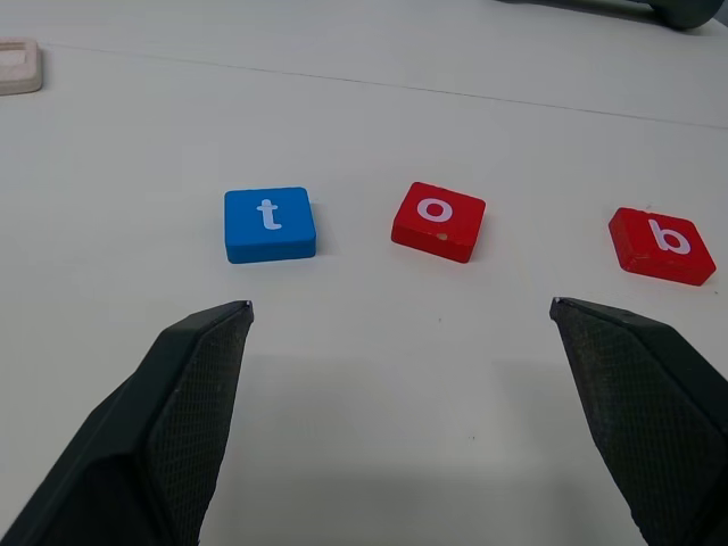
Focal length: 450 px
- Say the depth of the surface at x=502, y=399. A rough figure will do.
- Roughly 132 mm
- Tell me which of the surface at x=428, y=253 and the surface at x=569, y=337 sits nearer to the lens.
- The surface at x=569, y=337
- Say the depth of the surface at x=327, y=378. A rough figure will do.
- Roughly 129 mm
